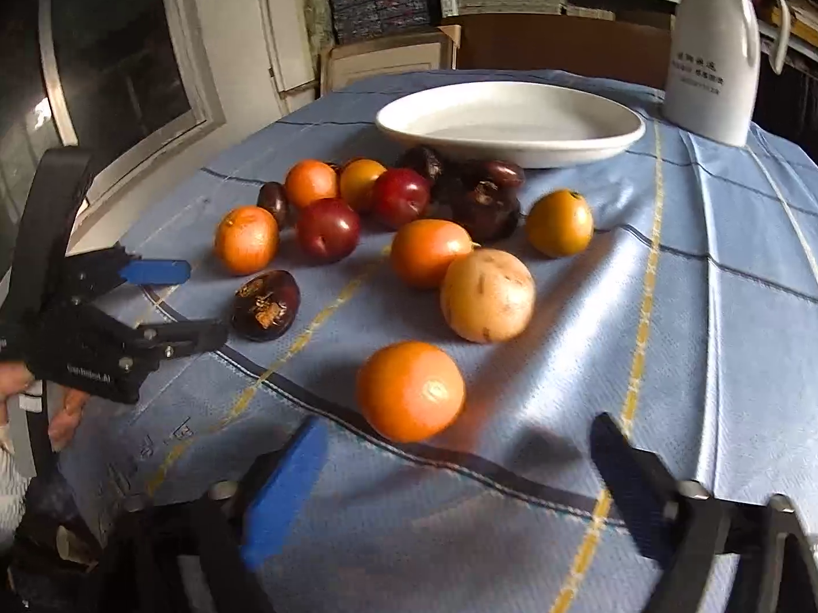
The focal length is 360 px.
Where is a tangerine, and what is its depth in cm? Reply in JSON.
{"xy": [411, 386], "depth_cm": 11.2}
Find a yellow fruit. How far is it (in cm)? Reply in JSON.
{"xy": [561, 225], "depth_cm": 17.4}
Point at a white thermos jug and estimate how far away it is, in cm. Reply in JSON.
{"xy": [711, 88], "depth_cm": 29.6}
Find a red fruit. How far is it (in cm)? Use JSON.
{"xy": [328, 223], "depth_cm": 18.7}
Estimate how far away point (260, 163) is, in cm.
36.3
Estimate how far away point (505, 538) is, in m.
0.10
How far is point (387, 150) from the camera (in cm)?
32.3
